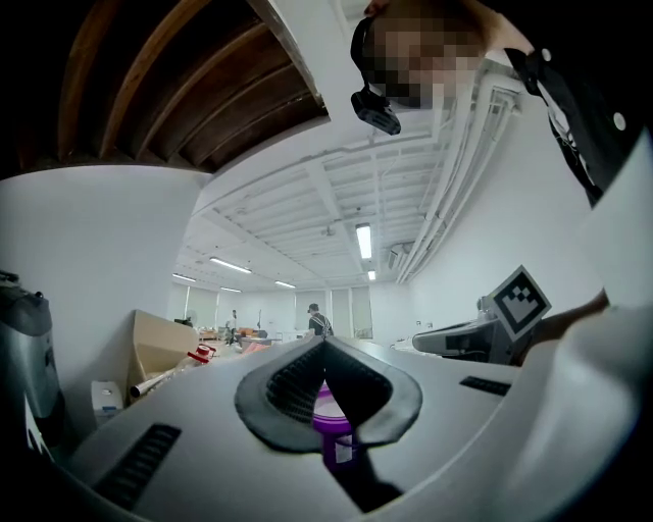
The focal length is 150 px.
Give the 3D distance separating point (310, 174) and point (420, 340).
The distance of point (310, 174) from point (420, 340) is about 4.7ft.
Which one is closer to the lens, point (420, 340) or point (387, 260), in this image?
Comparing point (420, 340) and point (387, 260), the smaller distance from the camera belongs to point (420, 340).
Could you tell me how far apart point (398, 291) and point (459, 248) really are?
In the real scene, point (398, 291) and point (459, 248) are separated by 8.9ft, point to point.
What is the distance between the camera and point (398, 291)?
The z-distance from the camera to point (398, 291) is 13.8ft.
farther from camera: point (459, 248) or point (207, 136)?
Of point (459, 248) and point (207, 136), the one with the larger depth is point (459, 248).
